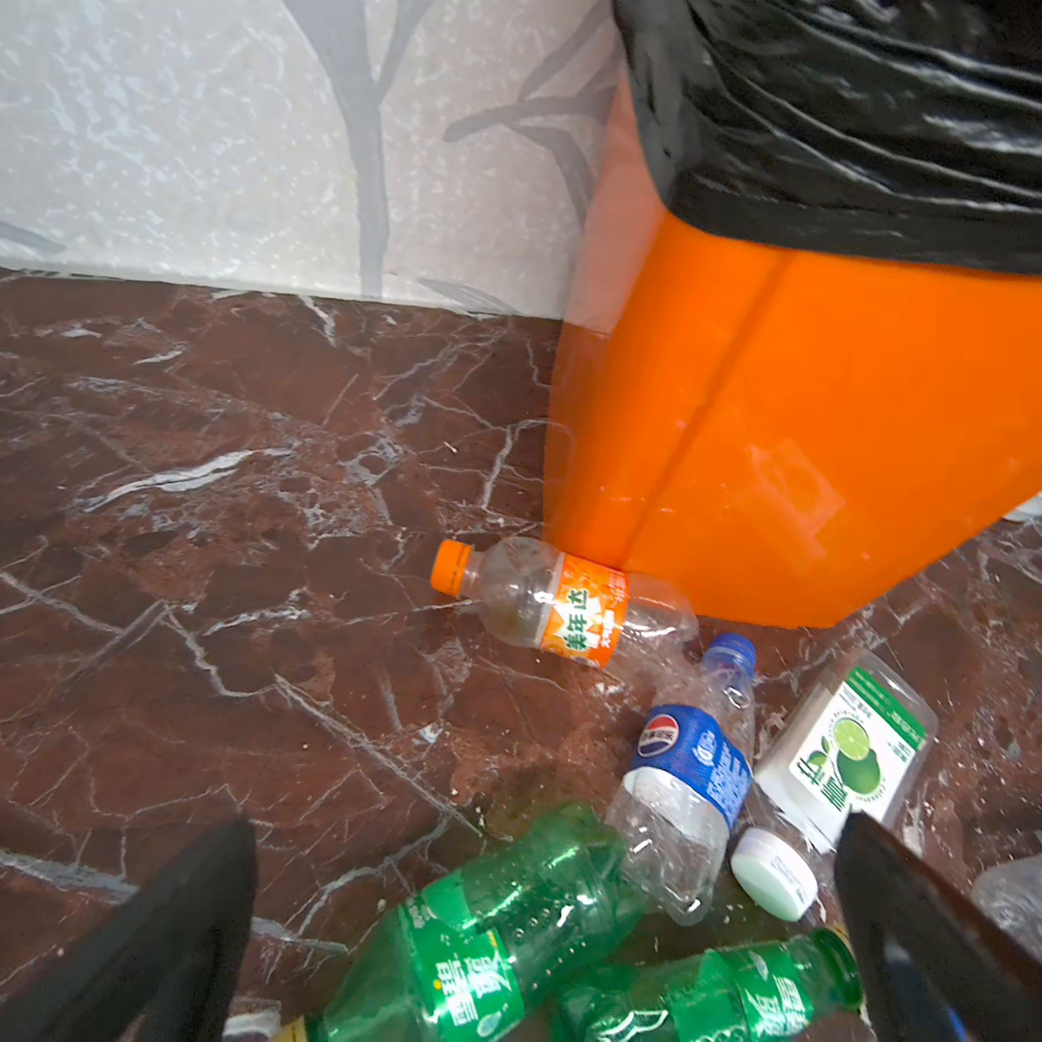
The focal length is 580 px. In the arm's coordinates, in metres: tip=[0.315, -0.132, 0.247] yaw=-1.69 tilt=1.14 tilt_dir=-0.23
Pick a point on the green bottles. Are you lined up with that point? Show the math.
Green bottles: pixel (490, 930)
Going straight down, the gripper lands at: (440, 947)
Error right in the picture ≈ 0.020 m
Error up in the picture ≈ 0.005 m
Picture right, in the arm's axes = (cos(yaw), sin(yaw)) = (cos(-1.69), sin(-1.69)) = (-0.119, -0.993)
Picture up, in the arm's axes = (-sin(yaw), cos(yaw)) = (0.993, -0.119)
Move = error right * picture right + error up * picture up = 0.020 * (-0.119, -0.993) + 0.005 * (0.993, -0.119) = (0.003, -0.020) m
Goal = tip + move = (0.315, -0.132) + (0.003, -0.020) = (0.318, -0.152) m
Length of the move = sqrt(0.003^2 + (-0.020)^2) = 0.02022 m
Lined up (within 0.02 m)? 0.02022 >= 0.02, so no
